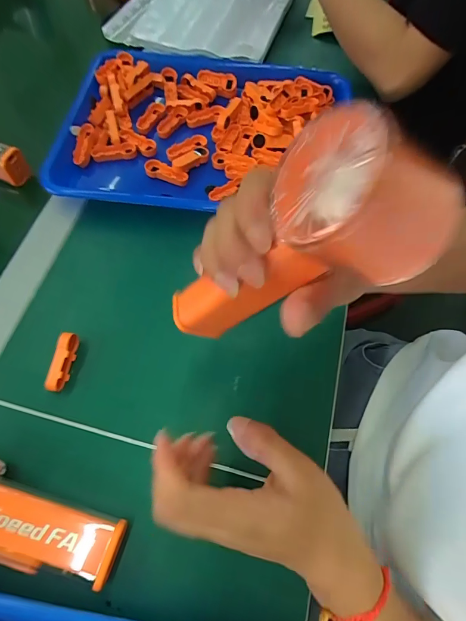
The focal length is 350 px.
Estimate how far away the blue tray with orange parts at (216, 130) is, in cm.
40.2
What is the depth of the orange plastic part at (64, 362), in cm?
30.2
